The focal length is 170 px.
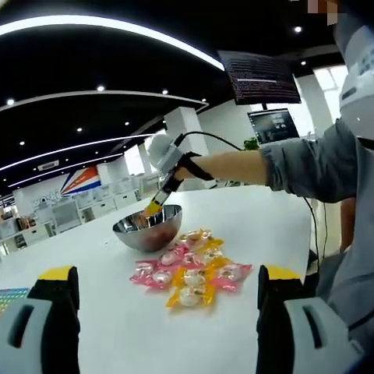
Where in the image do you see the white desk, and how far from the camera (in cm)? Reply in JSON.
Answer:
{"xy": [241, 226], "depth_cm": 43.7}

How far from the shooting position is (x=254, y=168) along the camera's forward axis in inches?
12.83

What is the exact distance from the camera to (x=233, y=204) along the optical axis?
2.083 feet

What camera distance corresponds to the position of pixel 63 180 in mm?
5946

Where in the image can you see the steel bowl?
[147,227]

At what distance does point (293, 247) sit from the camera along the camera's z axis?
0.264 metres

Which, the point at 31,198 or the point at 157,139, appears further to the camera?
the point at 31,198

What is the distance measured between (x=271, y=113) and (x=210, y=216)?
2.744 feet

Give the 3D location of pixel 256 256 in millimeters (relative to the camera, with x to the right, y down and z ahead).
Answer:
(141, 135, 284)

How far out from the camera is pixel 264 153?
31.9cm

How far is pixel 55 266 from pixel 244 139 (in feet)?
17.018

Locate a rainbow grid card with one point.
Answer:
(0, 306)

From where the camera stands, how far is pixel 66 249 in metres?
0.522

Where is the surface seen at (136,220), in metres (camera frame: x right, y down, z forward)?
(-0.157, 0.103, 0.485)

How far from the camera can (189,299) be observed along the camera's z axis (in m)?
0.202

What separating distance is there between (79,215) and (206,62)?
3223mm

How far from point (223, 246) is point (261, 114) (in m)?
0.917

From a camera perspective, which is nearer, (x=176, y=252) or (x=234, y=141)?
(x=176, y=252)

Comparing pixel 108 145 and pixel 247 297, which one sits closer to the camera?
pixel 247 297

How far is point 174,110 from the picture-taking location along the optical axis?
14.726 ft
